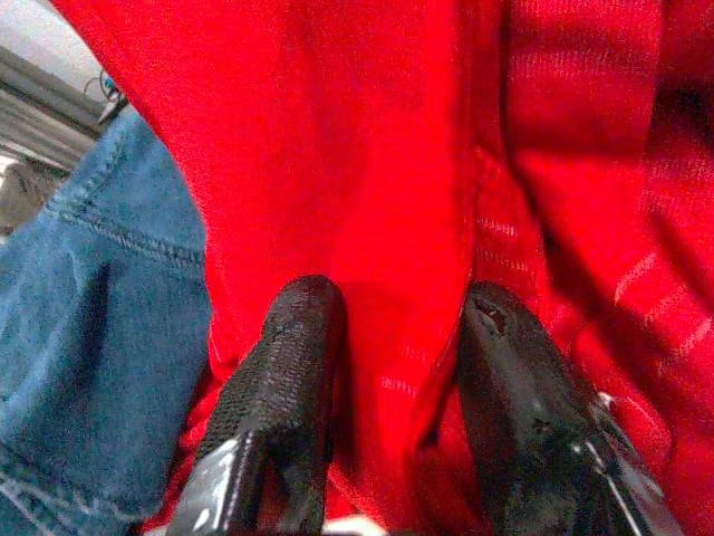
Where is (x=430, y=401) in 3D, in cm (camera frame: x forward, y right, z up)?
(8.3, 1.3, -2.4)

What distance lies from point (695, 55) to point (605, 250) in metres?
0.04

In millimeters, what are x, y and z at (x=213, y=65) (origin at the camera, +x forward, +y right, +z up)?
(101, -33, 45)

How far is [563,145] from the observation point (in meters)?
0.09

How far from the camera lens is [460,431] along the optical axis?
0.280 feet

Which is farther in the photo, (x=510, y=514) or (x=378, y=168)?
(x=378, y=168)

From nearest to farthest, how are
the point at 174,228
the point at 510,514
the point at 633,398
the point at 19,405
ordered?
the point at 510,514 → the point at 633,398 → the point at 19,405 → the point at 174,228

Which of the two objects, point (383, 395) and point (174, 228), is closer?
point (383, 395)

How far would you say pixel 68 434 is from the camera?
0.677 feet

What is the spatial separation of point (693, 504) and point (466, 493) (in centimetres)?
4.1

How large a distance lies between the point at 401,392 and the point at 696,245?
0.06 metres

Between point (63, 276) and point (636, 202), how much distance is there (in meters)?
0.27

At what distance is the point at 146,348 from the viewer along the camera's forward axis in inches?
9.08

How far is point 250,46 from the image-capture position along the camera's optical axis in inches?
3.80

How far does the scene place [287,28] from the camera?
0.304 feet

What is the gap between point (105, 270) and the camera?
0.806ft

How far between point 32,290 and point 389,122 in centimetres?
26.1

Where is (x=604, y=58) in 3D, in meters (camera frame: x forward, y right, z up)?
(0.079, 0.043, 0.037)

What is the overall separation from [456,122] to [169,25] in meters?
0.07

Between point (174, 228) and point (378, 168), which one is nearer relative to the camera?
point (378, 168)

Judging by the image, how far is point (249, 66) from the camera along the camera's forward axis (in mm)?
98

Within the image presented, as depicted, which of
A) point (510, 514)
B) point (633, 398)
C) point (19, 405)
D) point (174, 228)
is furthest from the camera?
point (174, 228)

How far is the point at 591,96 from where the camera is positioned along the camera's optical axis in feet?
0.27
